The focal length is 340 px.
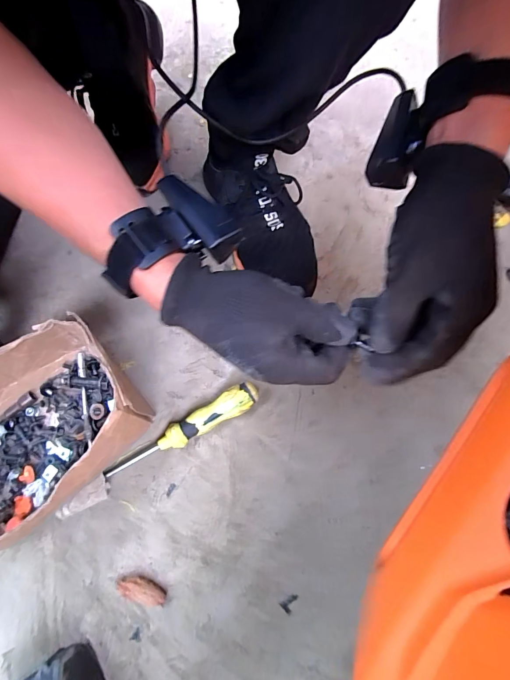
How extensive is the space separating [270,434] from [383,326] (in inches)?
8.62

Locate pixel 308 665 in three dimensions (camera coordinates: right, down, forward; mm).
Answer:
(51, 311, 325)

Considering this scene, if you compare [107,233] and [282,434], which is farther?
[282,434]

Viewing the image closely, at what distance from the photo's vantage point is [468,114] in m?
0.205

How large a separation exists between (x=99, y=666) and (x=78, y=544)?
10.6 cm

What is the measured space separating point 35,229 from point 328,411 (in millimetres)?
470

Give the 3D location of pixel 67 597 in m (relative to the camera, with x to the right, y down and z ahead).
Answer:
(-0.187, 0.257, 0.339)

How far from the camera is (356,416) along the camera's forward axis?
0.405 metres

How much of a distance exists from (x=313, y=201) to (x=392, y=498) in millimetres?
410

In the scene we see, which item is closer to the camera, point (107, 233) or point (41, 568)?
point (107, 233)

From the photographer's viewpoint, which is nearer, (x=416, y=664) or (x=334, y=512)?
(x=416, y=664)

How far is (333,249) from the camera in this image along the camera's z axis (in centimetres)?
47.9

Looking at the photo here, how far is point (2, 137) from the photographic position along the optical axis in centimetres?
20.7

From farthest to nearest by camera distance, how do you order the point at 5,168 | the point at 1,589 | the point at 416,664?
the point at 1,589 > the point at 5,168 > the point at 416,664

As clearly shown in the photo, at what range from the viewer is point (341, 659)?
32.5 cm

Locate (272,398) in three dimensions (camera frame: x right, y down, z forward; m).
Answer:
(0.021, 0.070, 0.409)

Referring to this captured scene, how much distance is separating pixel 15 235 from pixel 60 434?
296 mm

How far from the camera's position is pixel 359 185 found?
511mm

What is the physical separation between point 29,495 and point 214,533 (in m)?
0.201

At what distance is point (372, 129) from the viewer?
558 millimetres

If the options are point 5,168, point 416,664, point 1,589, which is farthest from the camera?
point 1,589

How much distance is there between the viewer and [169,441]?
1.214ft

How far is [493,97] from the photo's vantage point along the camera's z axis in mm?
197
